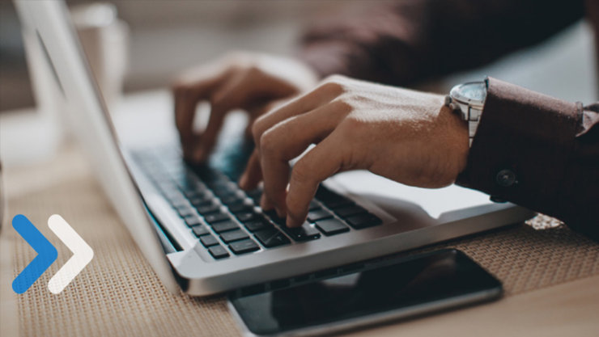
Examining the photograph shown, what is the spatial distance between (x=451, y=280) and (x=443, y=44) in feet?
2.45

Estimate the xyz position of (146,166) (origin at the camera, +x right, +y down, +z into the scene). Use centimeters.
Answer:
(-19, 0, 66)

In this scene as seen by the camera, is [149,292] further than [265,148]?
No

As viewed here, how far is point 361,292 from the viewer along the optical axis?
33 centimetres

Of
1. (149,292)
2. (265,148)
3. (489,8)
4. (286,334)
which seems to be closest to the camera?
(286,334)

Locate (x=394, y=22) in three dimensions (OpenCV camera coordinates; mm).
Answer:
(178, -274, 993)

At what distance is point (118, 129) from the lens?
0.84 meters

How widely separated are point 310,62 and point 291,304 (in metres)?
0.64

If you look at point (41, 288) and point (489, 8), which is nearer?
point (41, 288)

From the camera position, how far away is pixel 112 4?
4.44ft

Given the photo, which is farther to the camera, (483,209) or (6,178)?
(6,178)

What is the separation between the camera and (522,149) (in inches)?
16.1

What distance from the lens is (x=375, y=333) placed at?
312 millimetres

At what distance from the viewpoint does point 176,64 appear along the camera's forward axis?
5.09 feet

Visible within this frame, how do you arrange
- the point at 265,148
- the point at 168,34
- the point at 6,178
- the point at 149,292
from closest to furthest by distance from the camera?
the point at 149,292
the point at 265,148
the point at 6,178
the point at 168,34

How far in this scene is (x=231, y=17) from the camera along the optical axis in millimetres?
1574

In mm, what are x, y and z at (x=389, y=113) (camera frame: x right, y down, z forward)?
(73, -44, 428)

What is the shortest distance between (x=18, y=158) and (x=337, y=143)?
548mm

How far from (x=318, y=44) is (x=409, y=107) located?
601 mm

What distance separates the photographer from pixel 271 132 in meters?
0.44

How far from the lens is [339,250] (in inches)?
14.7

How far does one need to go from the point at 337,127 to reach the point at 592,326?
216 millimetres

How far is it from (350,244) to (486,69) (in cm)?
86
